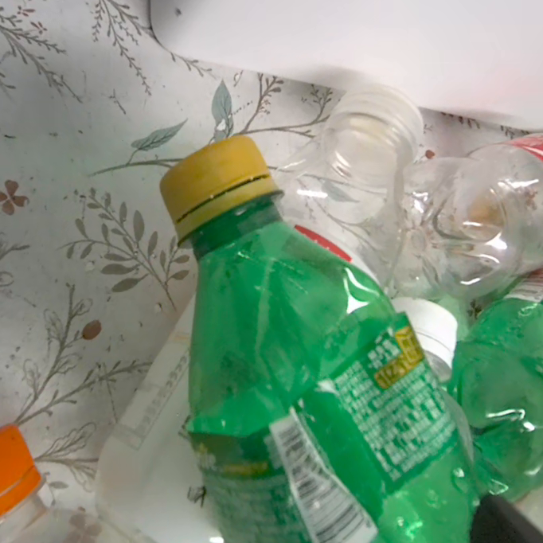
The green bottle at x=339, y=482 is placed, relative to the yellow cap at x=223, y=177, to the right in this shot.
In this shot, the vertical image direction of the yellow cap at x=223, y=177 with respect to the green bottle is up.
